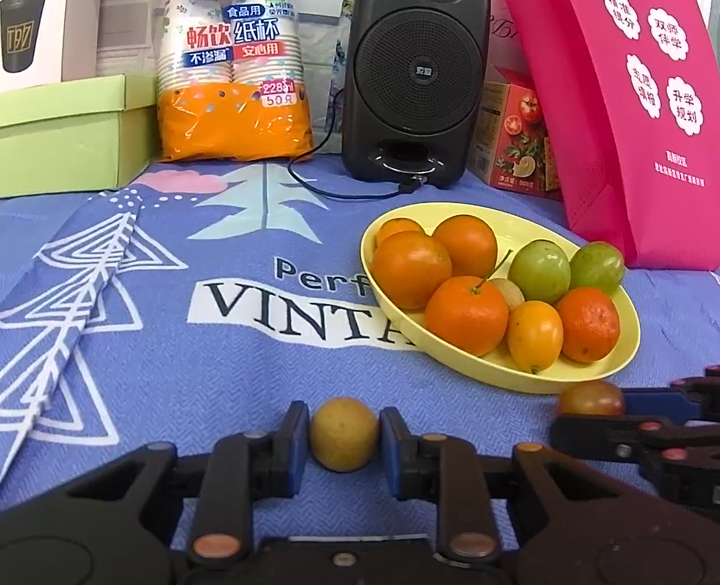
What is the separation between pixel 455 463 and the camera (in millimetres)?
90

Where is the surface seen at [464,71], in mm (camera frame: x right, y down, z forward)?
(96, -201, 353)

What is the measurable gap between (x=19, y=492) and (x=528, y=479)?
0.154m

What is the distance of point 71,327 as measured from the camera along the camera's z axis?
6.70 inches

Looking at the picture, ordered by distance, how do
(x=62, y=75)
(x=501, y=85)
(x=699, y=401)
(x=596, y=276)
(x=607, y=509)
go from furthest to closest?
(x=501, y=85) → (x=62, y=75) → (x=596, y=276) → (x=699, y=401) → (x=607, y=509)

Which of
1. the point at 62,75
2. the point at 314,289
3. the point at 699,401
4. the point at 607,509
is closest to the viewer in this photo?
the point at 607,509

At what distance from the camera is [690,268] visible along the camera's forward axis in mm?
378

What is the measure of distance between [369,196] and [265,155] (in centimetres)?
11.6

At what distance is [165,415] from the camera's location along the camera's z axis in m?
0.148

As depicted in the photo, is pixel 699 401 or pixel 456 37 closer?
pixel 699 401

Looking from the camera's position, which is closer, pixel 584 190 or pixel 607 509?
pixel 607 509

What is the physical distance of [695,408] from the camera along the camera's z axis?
14.9cm

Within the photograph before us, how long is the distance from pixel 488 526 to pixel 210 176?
1.174 ft

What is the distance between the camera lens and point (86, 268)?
21.4 cm

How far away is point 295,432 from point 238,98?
33.8 centimetres

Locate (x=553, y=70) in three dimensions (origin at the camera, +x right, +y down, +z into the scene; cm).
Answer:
(18.5, -21.3, 34.9)

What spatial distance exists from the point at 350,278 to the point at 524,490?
0.180 metres

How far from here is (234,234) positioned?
0.900ft

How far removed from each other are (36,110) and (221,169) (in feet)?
0.584

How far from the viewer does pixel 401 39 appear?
333 mm

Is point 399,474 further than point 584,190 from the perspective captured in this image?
No

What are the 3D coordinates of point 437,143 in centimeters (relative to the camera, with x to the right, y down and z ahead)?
(7.3, -13.8, 38.5)

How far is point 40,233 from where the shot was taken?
0.237 meters
